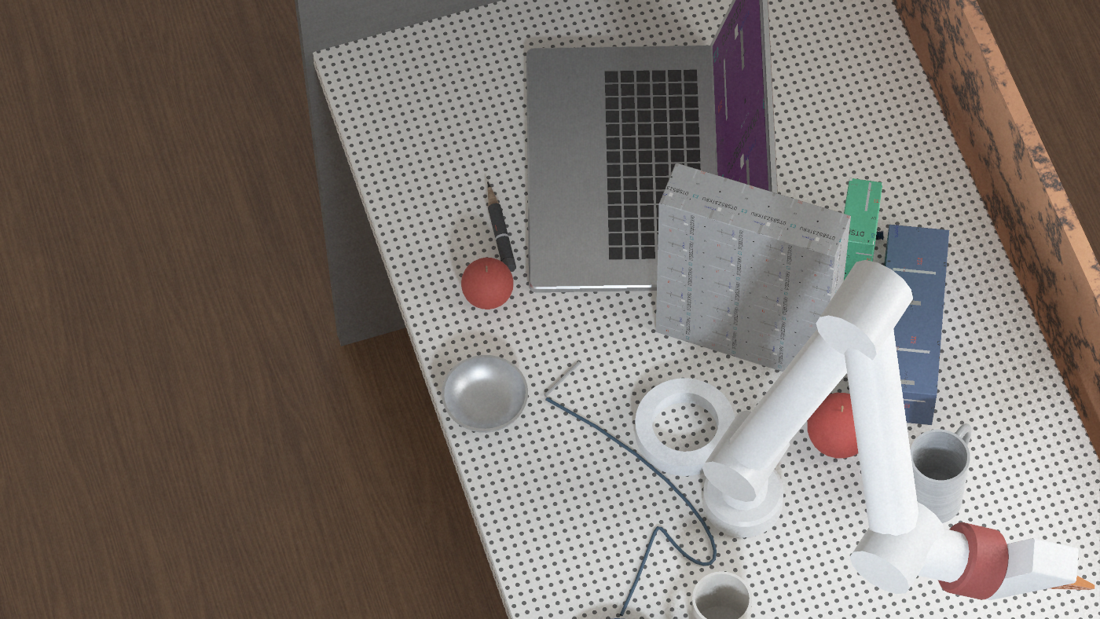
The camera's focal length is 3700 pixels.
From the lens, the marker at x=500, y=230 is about 14.3 ft away.
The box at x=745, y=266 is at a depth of 13.4 ft.
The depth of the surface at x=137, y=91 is 17.5 ft.
